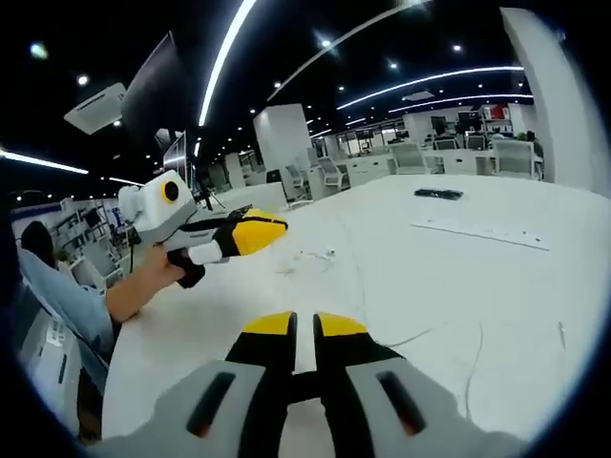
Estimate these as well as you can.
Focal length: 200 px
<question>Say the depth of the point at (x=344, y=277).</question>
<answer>The distance from the camera to the point at (x=344, y=277) is 27.4cm.</answer>
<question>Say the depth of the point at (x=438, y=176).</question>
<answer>The distance from the camera to the point at (x=438, y=176) is 77.1cm.</answer>
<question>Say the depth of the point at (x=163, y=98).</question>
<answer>The distance from the camera to the point at (x=163, y=98) is 261.9cm.</answer>
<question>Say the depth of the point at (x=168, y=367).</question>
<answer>The distance from the camera to the point at (x=168, y=367) is 14.8cm.</answer>
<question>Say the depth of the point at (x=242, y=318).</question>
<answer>The distance from the camera to the point at (x=242, y=318) is 23.3cm.</answer>
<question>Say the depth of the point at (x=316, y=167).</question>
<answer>The distance from the camera to the point at (x=316, y=167) is 386.9cm.</answer>
